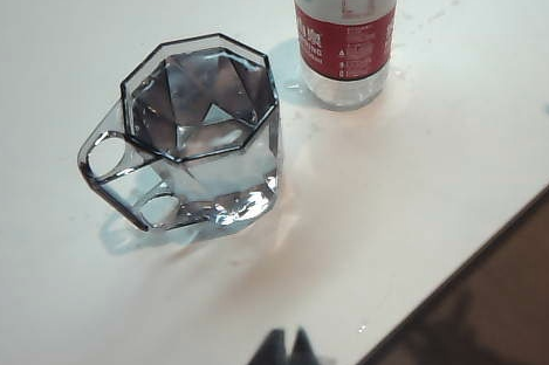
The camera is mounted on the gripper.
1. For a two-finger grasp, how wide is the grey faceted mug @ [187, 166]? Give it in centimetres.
9.5 centimetres
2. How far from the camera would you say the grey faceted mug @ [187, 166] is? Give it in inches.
10.2 inches
